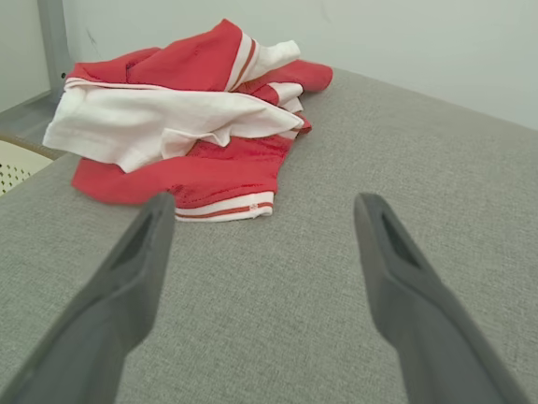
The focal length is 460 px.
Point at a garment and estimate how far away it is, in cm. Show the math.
Pixel: (180, 119)
Endpoints: (67, 80), (289, 150)
Apparent size = √((289 - 67)² + (150 - 80)²) = 233 px
Real size ≈ 15.4 cm
Distance = focal length · real size / apparent size = 460 · 15.4 / 233 = 30.4 cm
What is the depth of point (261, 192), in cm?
30.3
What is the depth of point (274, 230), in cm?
29.3
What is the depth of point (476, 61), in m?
0.63
